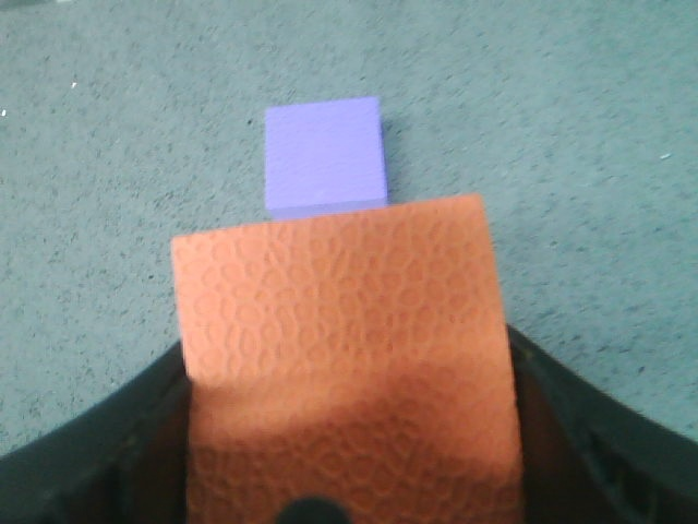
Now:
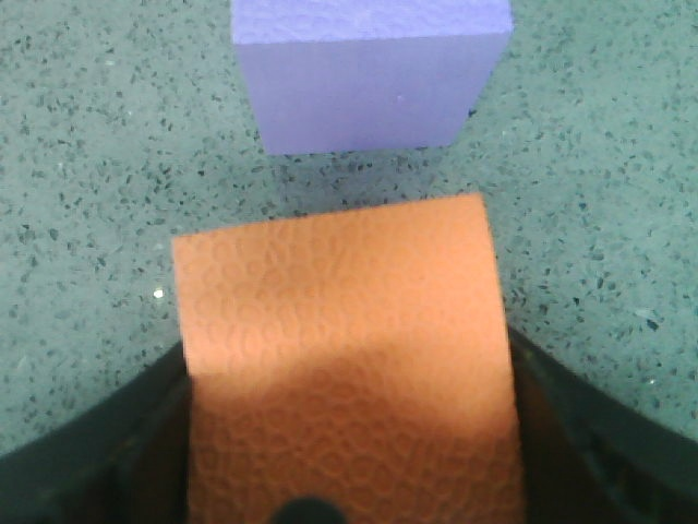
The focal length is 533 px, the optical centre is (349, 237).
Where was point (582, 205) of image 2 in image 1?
hidden
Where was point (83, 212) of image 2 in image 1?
hidden
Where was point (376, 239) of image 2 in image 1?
moved
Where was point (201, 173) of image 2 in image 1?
hidden
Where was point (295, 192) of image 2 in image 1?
hidden
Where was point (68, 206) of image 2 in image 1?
hidden
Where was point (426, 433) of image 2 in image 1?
moved
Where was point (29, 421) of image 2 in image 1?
hidden
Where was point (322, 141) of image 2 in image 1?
hidden
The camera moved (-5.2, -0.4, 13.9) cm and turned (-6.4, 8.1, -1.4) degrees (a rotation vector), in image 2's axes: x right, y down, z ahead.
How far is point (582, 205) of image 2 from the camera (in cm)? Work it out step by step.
Match in image 1: hidden, so can't triangulate
Depth: about 16.9 cm
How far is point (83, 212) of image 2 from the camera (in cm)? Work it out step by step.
Match in image 1: hidden, so can't triangulate
Depth: about 16.4 cm
